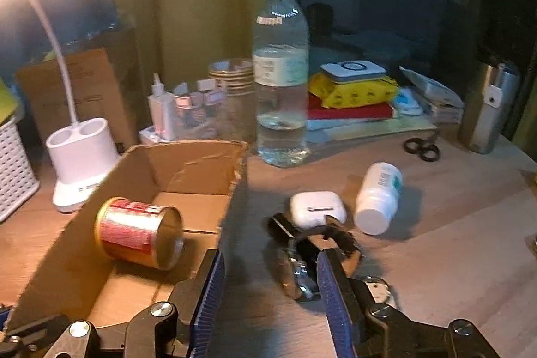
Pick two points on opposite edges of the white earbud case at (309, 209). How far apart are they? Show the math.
Physical span ≈ 5.4 cm
Edges: (290, 213), (343, 204)
Span in pixels = √((343 − 290)² + (213 − 204)²) = 54 px
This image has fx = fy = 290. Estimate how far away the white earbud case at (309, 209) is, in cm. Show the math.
Depth = focal length × physical span ÷ span in pixels = 290 × 5.4 ÷ 54 = 29.0 cm
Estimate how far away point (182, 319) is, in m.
0.07
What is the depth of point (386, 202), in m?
0.25
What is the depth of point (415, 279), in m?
0.22
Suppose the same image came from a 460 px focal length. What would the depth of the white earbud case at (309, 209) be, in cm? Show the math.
Depth = focal length × physical span ÷ span in pixels = 460 × 5.4 ÷ 54 = 46.0 cm
